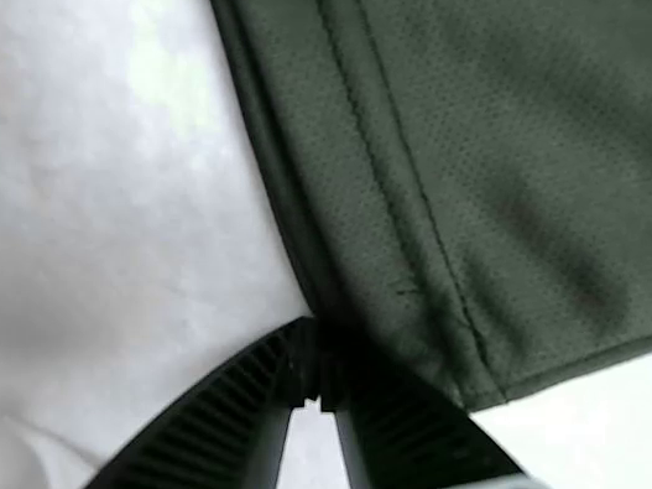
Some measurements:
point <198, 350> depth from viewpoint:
12.6 cm
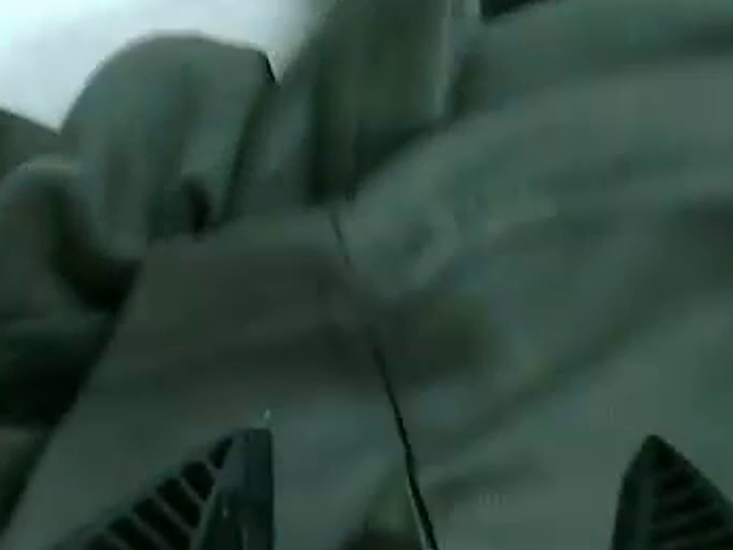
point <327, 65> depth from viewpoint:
16.8 cm
